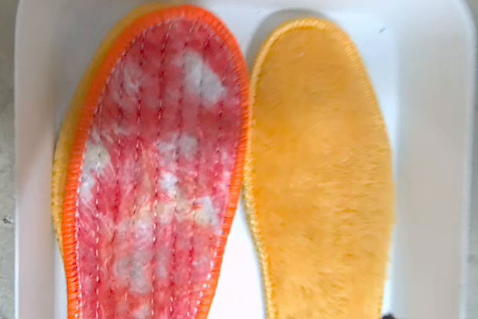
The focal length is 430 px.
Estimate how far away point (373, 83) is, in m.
0.218
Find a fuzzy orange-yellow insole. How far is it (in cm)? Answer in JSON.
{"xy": [319, 195], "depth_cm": 20.4}
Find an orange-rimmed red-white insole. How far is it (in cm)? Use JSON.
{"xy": [154, 195], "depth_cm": 17.7}
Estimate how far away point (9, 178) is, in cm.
18.6
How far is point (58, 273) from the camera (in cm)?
18.7
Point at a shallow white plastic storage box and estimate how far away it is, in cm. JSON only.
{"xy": [434, 19], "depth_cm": 19.3}
